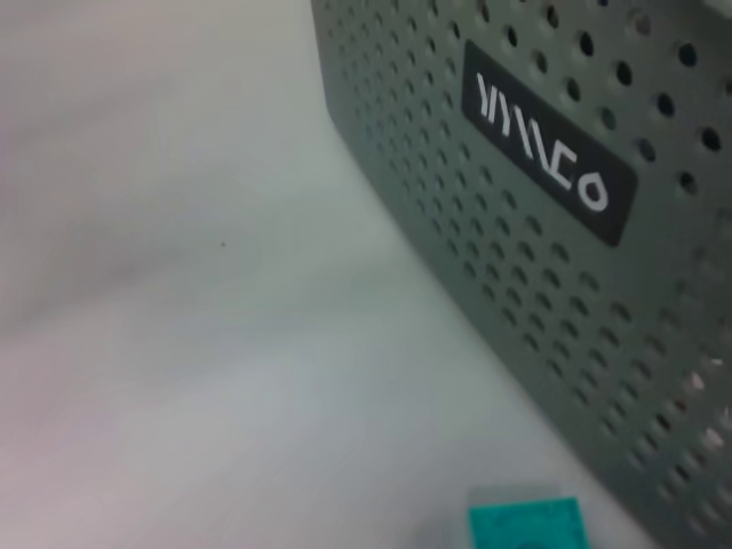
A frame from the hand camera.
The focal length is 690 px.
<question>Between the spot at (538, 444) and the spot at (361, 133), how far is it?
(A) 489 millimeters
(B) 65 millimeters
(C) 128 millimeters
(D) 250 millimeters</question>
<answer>C</answer>
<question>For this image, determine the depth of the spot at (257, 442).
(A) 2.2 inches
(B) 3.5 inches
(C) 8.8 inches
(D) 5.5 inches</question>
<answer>C</answer>
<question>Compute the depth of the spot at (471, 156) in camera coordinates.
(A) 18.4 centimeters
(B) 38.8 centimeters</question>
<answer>A</answer>
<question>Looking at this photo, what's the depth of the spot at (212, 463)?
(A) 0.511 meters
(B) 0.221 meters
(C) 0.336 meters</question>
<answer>B</answer>
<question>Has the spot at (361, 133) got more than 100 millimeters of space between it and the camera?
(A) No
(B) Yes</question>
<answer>B</answer>
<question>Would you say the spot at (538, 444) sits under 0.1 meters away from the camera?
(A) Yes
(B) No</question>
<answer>B</answer>
